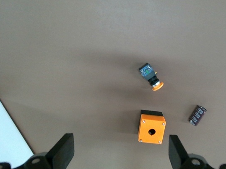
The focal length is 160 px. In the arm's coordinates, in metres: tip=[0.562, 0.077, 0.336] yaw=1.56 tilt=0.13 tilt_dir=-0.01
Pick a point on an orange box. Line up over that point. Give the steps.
Orange box: pixel (152, 128)
Spot straight below the gripper: (128, 72)
Error right in the image ≈ 0.067 m
Error up in the image ≈ -0.159 m
Image right, in the arm's axes = (cos(yaw), sin(yaw)) = (cos(1.56), sin(1.56)) = (0.011, 1.000)
Image up, in the arm's axes = (-sin(yaw), cos(yaw)) = (-1.000, 0.011)
Move = error right × image right + error up × image up = 0.067 × (0.011, 1.000) + (-0.159) × (-1.000, 0.011) = (0.160, 0.065) m
Target = tip + move = (0.562, 0.077) + (0.160, 0.065) = (0.722, 0.142) m
Length of the move = √(0.160² + 0.065²) = 0.173 m
Lined up before moving (within 0.02 m)? 0.173 ≥ 0.02, so no
